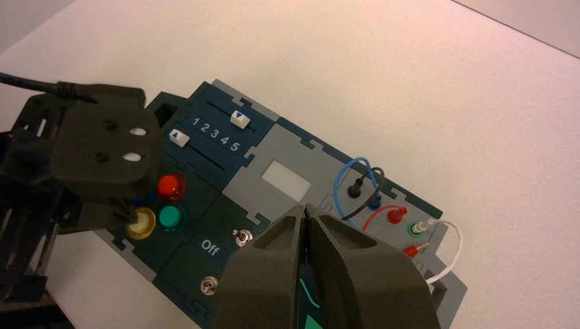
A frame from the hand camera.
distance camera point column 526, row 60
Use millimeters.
432 millimeters.
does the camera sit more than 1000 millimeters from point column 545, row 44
No.
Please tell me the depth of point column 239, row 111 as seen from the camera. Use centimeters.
34.3 centimeters.
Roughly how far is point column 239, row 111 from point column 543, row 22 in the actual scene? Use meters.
0.470 meters.
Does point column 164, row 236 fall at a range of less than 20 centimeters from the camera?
No.
